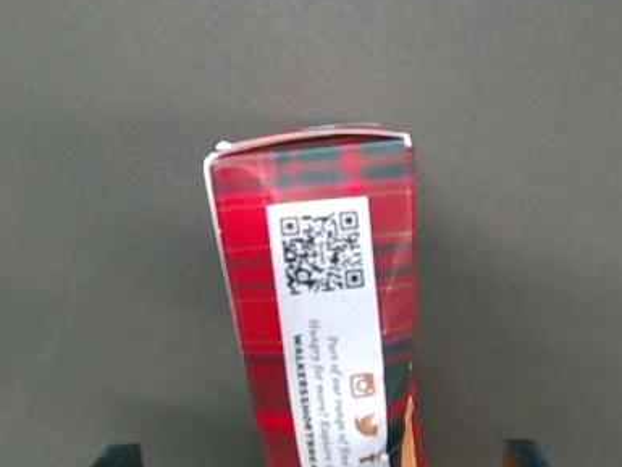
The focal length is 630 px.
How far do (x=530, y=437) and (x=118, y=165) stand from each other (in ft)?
0.604

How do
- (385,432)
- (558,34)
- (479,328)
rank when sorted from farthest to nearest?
(479,328)
(558,34)
(385,432)

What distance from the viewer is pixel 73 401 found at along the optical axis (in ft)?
0.796

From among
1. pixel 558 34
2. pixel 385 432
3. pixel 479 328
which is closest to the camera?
pixel 385 432

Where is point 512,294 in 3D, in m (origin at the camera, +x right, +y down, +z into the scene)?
(0.075, 0.023, 0.226)

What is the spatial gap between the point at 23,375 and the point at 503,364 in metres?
0.180

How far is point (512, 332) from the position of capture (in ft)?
0.750

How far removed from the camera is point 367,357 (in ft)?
0.409

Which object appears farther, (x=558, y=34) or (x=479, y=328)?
(x=479, y=328)

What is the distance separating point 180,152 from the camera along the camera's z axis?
0.224m

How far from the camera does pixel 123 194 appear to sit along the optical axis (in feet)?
0.746

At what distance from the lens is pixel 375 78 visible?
0.215 m

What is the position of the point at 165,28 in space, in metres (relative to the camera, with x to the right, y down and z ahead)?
(-0.048, -0.069, 0.216)

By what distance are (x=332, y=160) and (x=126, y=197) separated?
12.5cm

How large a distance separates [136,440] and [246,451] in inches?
1.66

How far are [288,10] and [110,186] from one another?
0.087 metres

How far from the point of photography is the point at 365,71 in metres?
0.215

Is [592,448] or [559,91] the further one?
[592,448]

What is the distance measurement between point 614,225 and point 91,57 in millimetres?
193

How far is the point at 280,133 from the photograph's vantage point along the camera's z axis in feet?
0.721

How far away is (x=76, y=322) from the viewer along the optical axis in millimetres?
237

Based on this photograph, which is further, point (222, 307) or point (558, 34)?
point (222, 307)

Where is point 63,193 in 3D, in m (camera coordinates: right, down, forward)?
(-0.086, -0.014, 0.228)
